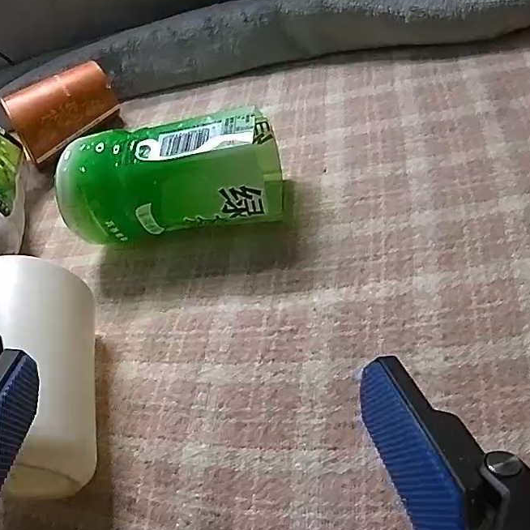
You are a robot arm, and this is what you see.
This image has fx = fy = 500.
[request] Which direction, right or left, in the image should the white cup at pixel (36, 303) be carried to place it onto the green-labelled jar?
[reply] Right
[request] If this photo were flipped horizontally, left to right, would the white cup be on the left or right side of the green-labelled jar?
[reply] Right
[request] Sweeping your gaze up the frame from its lower edge, which would you notice first, the white cup or the green-labelled jar?
[reply] The white cup
